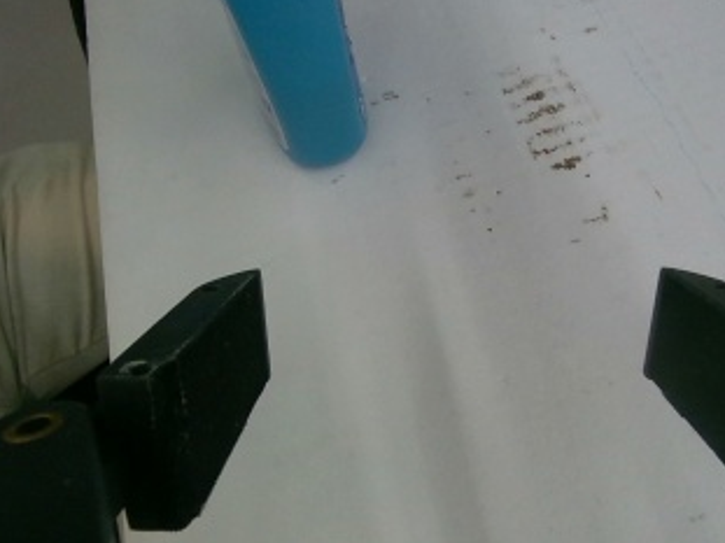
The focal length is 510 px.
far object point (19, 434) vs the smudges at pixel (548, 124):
the smudges at pixel (548, 124)
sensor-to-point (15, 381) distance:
41.7 cm
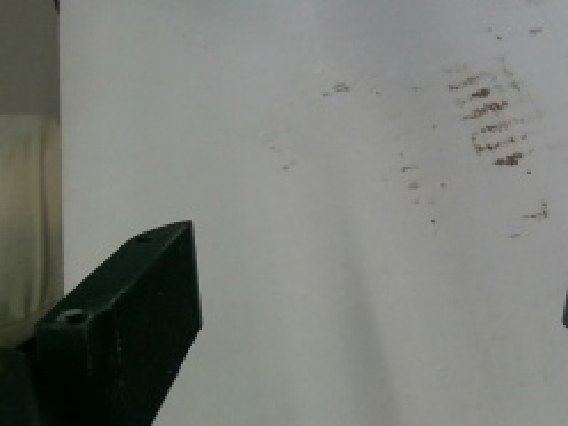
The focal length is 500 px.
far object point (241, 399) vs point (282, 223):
point (282, 223)
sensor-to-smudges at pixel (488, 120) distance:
26.7 cm
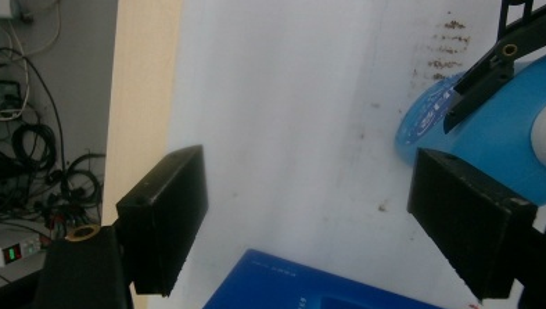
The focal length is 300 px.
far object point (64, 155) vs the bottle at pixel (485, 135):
point (64, 155)
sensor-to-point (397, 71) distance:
27.7 cm
